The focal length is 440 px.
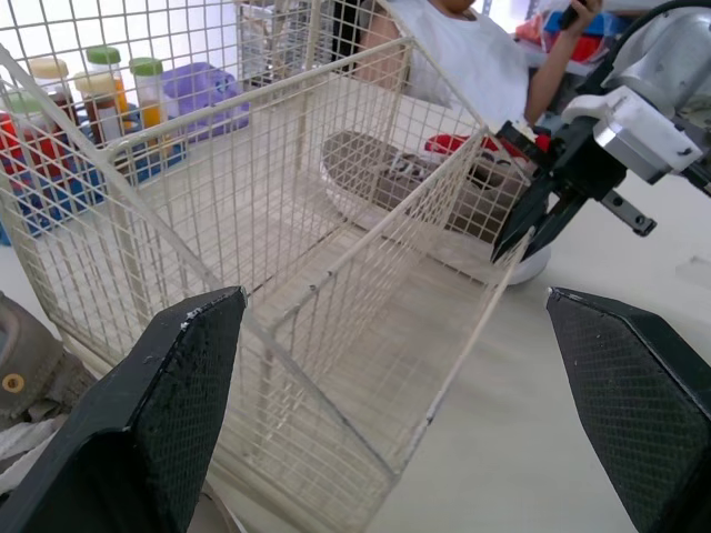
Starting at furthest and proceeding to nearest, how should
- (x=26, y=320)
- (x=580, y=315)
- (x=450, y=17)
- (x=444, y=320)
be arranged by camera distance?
(x=450, y=17) > (x=444, y=320) > (x=26, y=320) > (x=580, y=315)

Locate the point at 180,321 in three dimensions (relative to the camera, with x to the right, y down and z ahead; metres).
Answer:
(-0.029, 0.009, 0.072)

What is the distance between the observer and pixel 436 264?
418mm

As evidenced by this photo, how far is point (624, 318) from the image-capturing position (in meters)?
0.074

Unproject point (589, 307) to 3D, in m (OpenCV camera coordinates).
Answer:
(0.045, 0.008, 0.085)

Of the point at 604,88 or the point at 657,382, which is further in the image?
the point at 604,88

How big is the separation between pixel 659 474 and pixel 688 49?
29.8 cm

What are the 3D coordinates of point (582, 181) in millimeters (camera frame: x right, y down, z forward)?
(149, -57, 286)

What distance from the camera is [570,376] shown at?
0.091m

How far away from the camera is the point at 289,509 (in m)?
0.235

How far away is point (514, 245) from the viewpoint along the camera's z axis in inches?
12.25

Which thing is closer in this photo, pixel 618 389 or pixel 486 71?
pixel 618 389

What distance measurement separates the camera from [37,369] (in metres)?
0.210

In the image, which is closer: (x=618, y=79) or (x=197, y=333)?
(x=197, y=333)

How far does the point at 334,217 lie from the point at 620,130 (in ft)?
0.889

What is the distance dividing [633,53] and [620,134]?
0.092 metres

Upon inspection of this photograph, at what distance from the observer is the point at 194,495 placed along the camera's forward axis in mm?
72

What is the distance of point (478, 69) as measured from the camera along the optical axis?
1.089 meters

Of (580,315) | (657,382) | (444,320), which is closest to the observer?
(657,382)

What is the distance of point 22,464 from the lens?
182mm

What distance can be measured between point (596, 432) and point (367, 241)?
135 mm

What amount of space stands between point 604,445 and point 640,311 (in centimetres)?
2.5
